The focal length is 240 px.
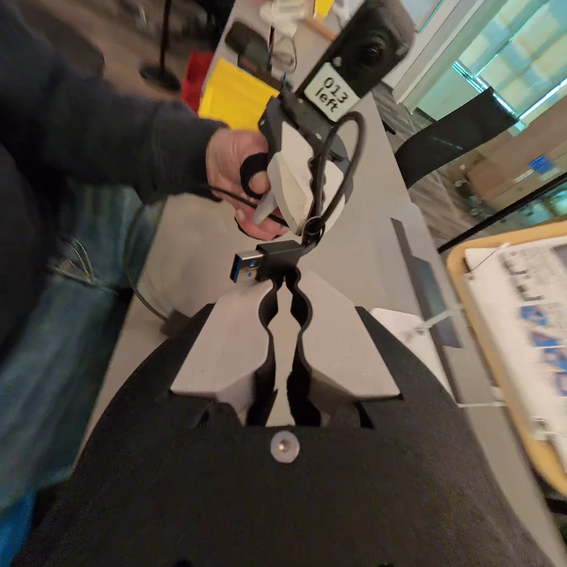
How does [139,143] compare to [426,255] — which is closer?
[139,143]

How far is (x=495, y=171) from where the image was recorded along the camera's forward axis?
305.8 centimetres

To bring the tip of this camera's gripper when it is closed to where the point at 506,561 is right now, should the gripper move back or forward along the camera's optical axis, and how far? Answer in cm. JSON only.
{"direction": "back", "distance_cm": 11.6}

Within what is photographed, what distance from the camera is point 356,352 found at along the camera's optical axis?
75 millimetres

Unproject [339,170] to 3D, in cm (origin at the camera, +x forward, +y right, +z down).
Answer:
(19.8, 4.6, -9.4)

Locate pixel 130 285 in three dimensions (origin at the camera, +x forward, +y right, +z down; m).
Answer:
(0.370, -0.238, 0.003)

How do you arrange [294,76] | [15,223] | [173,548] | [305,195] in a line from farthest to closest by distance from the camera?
[294,76]
[15,223]
[305,195]
[173,548]

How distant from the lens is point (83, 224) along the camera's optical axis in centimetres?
30.9

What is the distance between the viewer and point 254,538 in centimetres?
3.8

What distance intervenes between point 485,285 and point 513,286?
3.5 cm

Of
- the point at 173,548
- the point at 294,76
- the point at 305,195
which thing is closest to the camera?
the point at 173,548

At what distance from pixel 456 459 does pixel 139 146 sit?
0.309m

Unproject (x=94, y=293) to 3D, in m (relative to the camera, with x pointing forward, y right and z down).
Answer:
(0.308, -0.244, 0.013)

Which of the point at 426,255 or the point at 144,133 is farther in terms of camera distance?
the point at 426,255

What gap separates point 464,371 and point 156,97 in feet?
6.856

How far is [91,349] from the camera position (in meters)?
0.297

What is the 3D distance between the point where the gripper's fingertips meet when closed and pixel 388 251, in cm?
55.6

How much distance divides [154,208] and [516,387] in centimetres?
55.6

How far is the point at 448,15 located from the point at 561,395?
18.833ft

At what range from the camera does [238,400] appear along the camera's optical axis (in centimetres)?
6.8

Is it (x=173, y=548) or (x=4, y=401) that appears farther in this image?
(x=4, y=401)

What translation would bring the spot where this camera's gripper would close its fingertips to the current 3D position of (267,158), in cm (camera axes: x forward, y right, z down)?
(1.1, -1.2, -7.1)

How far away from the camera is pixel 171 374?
0.068 meters

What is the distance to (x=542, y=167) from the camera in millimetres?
2702

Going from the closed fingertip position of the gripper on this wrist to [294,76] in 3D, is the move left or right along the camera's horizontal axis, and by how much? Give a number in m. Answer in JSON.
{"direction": "right", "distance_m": 0.043}

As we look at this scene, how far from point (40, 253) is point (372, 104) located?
4.881 feet

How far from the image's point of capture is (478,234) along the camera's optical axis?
3.106m
